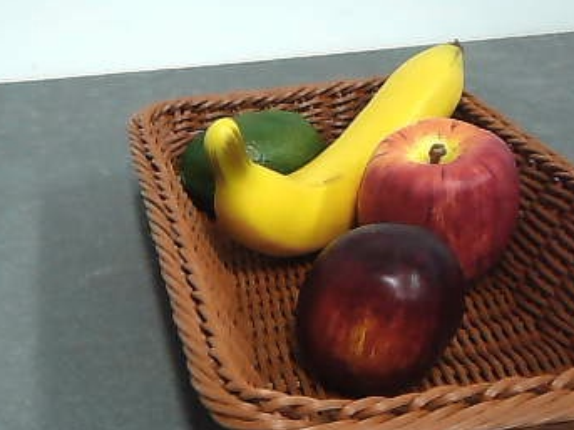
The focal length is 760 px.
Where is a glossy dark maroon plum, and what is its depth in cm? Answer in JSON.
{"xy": [382, 307], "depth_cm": 26.7}
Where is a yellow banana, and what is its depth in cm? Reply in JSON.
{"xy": [342, 156], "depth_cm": 38.2}
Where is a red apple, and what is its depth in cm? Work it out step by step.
Location: (442, 188)
Edge pixels: (373, 153), (514, 223)
Size in pixels = sqrt((514 - 373)^2 + (223 - 153)^2) = 157 px
Real size: about 6.7 cm
Distance from the camera = focal length * real size / size in pixels = 760 * 6.7 / 157 = 32.4 cm
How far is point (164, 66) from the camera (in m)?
0.704
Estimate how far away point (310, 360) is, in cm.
30.0
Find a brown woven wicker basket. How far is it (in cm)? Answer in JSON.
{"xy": [434, 422], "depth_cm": 21.3}
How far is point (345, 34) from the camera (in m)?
0.717
